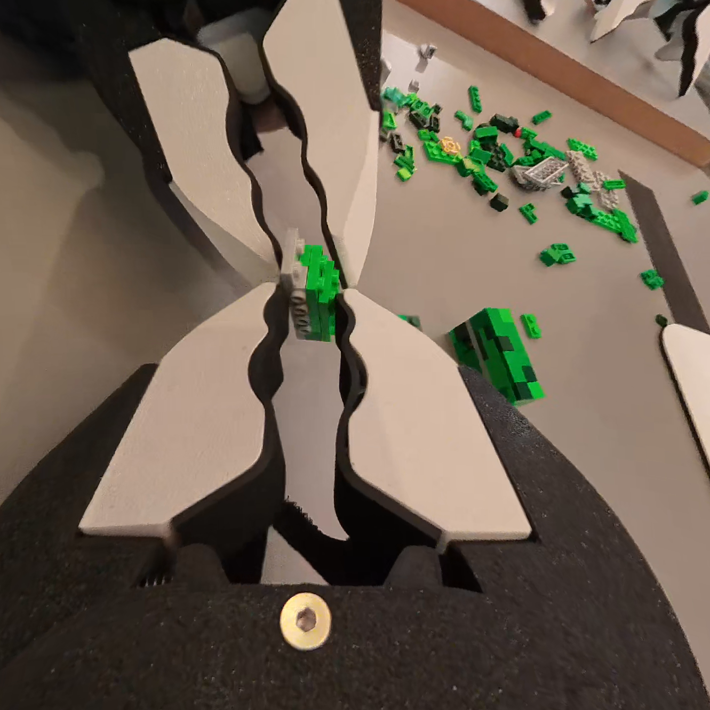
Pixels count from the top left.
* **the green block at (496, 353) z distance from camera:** 21.9 centimetres
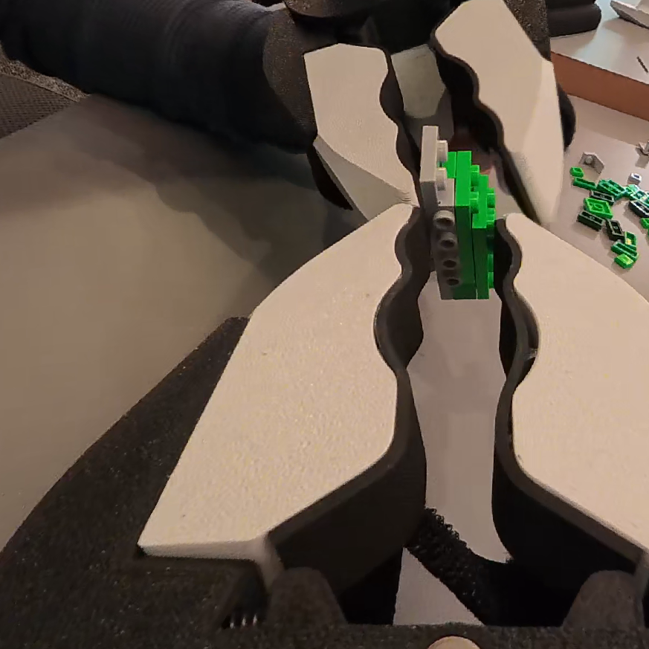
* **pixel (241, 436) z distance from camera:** 8.1 centimetres
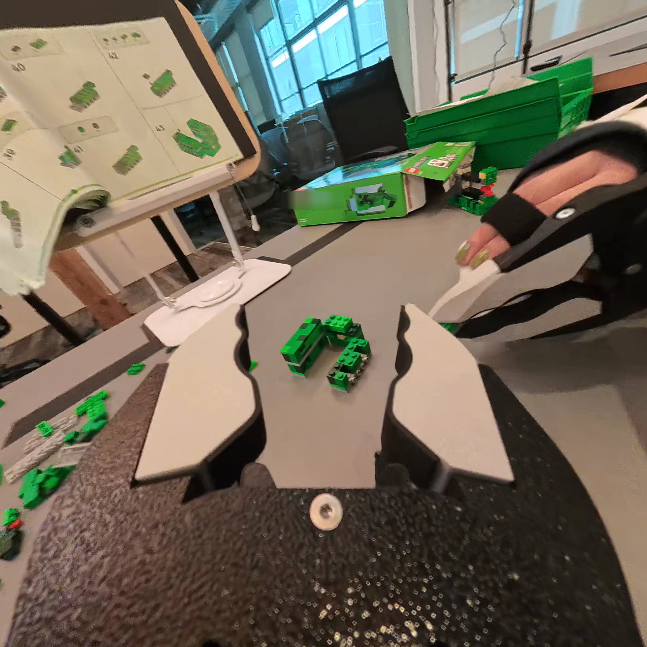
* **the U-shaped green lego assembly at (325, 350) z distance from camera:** 27.3 centimetres
